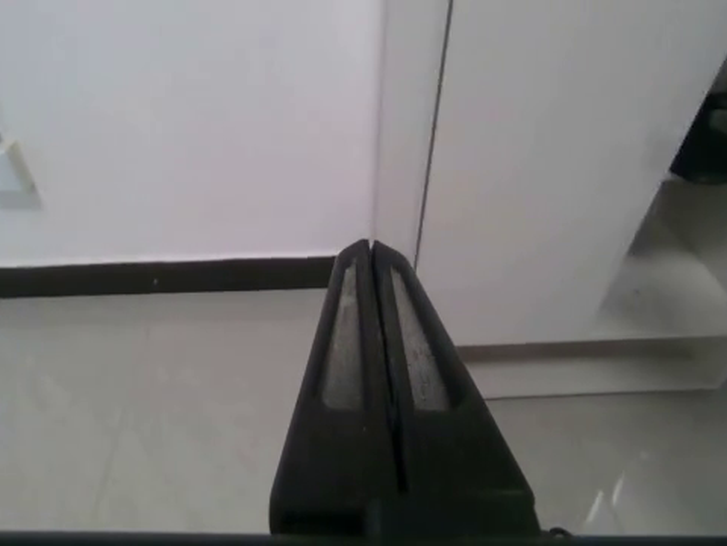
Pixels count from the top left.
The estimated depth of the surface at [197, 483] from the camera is 61.0 cm.
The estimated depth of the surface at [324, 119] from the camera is 67.8 cm.
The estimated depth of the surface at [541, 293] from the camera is 59.4 cm.
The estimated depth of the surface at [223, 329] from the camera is 77.8 cm.
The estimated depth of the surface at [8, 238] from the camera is 72.3 cm.
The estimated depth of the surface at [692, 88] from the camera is 44.7 cm.
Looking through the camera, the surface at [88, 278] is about 77.3 cm away.
